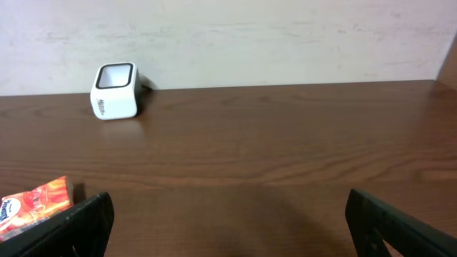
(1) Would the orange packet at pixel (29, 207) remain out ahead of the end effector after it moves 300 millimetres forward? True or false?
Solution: false
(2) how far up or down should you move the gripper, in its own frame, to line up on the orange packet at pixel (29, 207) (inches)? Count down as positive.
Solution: 4.9
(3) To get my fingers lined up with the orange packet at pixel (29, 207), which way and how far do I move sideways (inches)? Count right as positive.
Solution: -9.1
